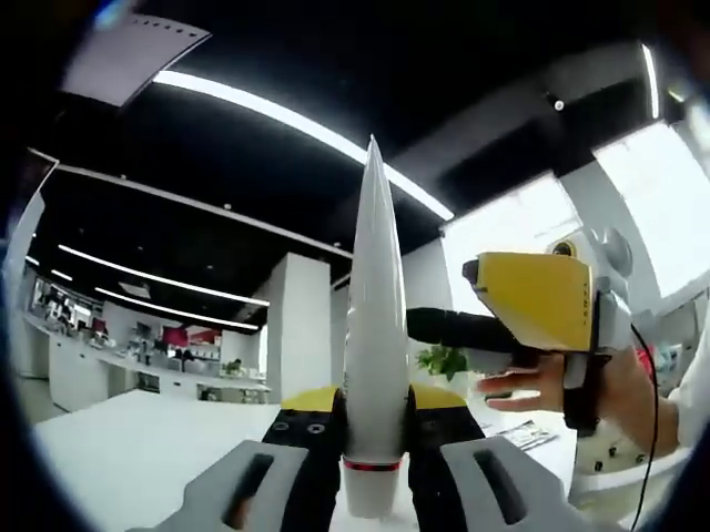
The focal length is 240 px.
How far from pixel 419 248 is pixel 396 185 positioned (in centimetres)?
98.9

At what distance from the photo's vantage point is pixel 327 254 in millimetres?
3520

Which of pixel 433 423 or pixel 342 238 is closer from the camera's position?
pixel 433 423

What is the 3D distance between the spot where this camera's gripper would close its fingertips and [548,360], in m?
0.148

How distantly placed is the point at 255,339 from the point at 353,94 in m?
4.502

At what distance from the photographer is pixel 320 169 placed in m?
2.170

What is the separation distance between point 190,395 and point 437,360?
2161 millimetres

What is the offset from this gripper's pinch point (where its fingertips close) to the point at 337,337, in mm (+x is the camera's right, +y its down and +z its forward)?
(-465, 916, 3639)

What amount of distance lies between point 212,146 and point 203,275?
9.173 feet

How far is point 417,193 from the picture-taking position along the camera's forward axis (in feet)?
7.394

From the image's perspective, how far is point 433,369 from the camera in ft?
3.487

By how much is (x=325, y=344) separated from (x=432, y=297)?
161.7 centimetres

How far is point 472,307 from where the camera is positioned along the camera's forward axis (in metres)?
2.335

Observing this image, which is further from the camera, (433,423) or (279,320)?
(279,320)

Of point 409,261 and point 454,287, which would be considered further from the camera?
point 409,261

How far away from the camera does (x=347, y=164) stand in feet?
7.006

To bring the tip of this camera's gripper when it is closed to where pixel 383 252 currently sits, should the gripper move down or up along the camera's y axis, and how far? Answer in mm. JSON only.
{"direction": "up", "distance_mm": 62}

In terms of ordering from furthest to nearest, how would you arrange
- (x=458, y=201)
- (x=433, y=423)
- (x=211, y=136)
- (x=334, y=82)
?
(x=458, y=201) > (x=211, y=136) > (x=334, y=82) > (x=433, y=423)

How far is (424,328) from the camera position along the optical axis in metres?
0.148

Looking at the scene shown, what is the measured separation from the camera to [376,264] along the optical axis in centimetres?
9.6

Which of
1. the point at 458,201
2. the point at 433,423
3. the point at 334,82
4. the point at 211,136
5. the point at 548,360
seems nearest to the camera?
the point at 433,423

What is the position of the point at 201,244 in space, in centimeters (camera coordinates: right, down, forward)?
(-256.5, -53.6, 296.9)

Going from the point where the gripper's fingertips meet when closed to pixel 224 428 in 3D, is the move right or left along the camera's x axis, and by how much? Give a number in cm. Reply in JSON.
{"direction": "left", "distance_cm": 36.2}

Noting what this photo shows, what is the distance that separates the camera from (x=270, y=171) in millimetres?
2111

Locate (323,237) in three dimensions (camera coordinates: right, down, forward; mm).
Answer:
(-590, -566, 3166)

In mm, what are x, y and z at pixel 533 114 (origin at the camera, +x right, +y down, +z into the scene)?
(1567, -1543, 1361)

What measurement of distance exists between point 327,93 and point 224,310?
4739 mm
